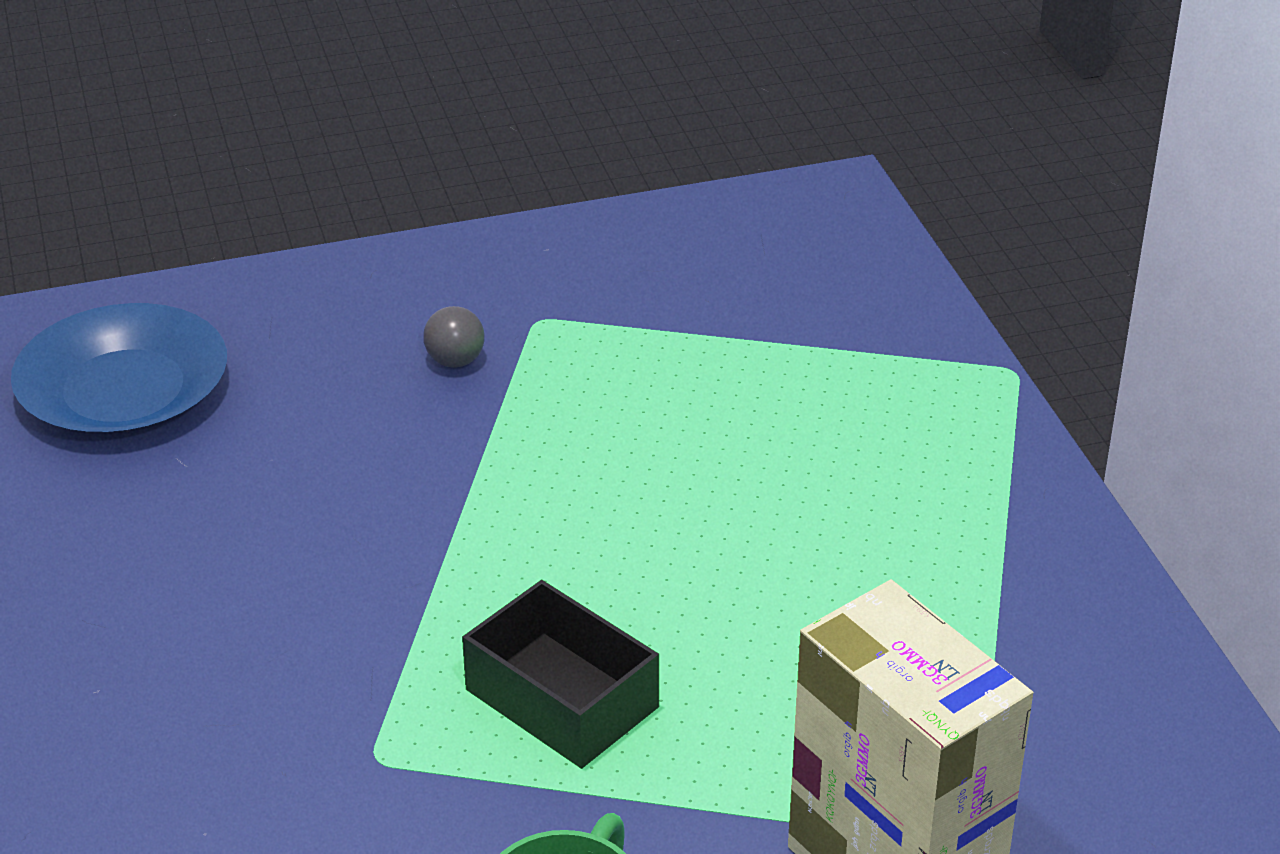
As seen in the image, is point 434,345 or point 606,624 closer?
point 606,624

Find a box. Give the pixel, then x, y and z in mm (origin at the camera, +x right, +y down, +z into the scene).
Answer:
(902, 735), at (128, 151, 1122)

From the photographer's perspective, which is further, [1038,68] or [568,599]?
[1038,68]

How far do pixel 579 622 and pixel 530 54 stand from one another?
2.009m

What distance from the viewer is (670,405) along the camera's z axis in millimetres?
1574

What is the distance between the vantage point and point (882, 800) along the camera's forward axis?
3.812 ft

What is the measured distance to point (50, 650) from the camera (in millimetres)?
1390

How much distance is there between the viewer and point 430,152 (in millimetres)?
3055

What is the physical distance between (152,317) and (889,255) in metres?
0.543

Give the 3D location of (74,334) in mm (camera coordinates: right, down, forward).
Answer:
(-399, -65, 1616)

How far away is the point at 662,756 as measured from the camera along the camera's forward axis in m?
1.319

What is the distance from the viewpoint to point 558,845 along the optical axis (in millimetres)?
1181

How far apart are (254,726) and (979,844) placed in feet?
1.423

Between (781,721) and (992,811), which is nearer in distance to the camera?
(992,811)

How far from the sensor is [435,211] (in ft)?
9.658

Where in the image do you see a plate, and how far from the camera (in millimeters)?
(119, 367), 1604 millimeters

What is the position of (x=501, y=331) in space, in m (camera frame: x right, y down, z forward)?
(-0.099, -0.068, 1.643)

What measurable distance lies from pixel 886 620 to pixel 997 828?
123mm

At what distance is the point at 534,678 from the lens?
1365mm
